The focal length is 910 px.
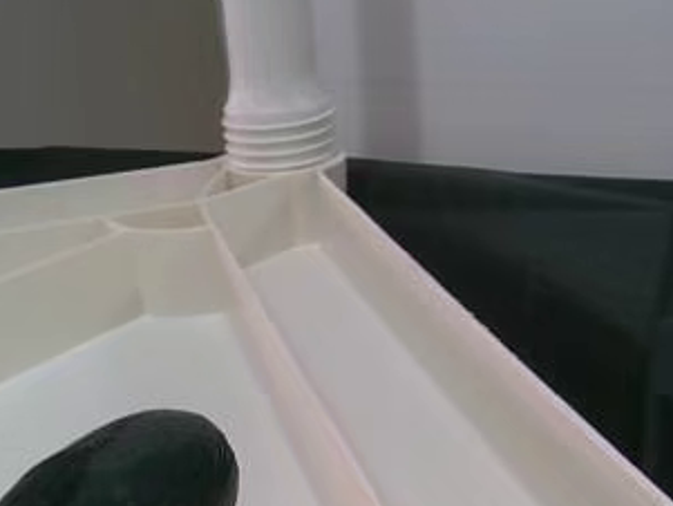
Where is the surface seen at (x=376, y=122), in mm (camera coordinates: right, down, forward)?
(22, -70, 502)

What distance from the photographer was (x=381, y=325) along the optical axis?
1.051 feet

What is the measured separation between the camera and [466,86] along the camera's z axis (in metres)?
0.480

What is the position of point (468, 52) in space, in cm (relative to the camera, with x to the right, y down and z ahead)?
(6.8, -10.2, 47.5)

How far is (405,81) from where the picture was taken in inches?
19.31

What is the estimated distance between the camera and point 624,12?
1.459ft

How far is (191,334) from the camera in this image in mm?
321

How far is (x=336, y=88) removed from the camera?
19.90 inches

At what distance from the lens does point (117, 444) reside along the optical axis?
84 millimetres

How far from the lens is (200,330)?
1.063 feet

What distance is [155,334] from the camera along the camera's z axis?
0.320 metres

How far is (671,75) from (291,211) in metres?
0.198

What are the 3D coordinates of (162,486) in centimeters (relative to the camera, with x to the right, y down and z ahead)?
(-1.6, 2.1, 8.2)
